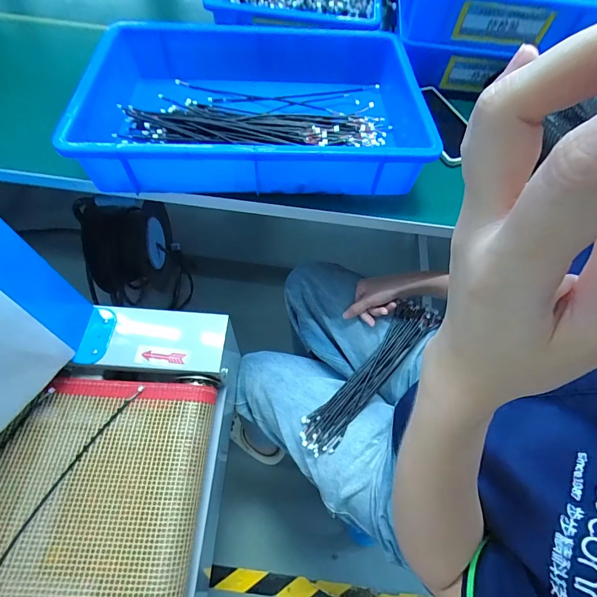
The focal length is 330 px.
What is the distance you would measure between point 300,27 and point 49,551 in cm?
76.5

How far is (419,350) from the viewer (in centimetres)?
53.0

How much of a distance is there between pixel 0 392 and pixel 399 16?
0.778 metres

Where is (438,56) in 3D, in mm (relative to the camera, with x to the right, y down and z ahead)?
(216, -373, 516)

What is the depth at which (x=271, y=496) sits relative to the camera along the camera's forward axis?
89.6cm

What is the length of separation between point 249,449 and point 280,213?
2.336ft

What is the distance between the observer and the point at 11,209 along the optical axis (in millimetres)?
1116

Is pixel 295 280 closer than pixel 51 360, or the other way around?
pixel 51 360

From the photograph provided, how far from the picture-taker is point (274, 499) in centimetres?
89.4

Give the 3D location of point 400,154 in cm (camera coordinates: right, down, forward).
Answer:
(11.3, -16.1, 37.2)

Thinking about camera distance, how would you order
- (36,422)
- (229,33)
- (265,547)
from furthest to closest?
(265,547) > (229,33) > (36,422)

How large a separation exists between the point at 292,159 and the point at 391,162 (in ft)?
0.371

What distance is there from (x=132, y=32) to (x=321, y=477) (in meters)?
0.728

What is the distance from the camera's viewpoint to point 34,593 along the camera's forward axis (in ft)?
1.121

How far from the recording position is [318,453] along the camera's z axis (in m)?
0.487

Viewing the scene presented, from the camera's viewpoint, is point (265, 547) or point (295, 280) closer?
point (295, 280)

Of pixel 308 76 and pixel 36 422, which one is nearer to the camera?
pixel 36 422

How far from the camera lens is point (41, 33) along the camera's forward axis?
699 mm

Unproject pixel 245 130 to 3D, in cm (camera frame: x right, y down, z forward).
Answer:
(-7.0, -22.2, 44.3)

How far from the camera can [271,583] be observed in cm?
79.1

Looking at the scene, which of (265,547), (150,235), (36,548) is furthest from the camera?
(150,235)

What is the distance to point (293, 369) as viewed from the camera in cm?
57.6

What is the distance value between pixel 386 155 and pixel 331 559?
0.919 meters
